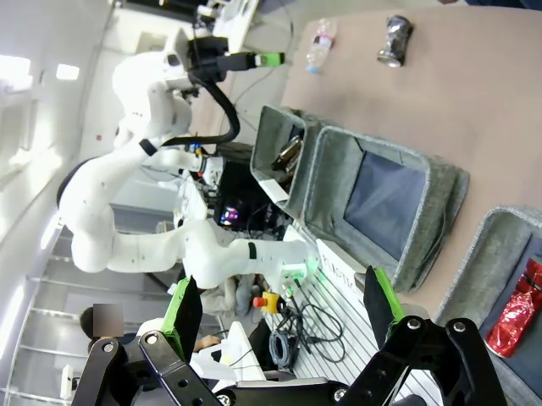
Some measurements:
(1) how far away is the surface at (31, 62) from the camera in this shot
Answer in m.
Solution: The depth is 2.25 metres.
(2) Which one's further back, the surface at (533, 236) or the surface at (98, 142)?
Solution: The surface at (98, 142), by depth.
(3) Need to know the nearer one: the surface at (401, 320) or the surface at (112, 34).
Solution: Going with the surface at (401, 320).
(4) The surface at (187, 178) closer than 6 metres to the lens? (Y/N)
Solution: Y
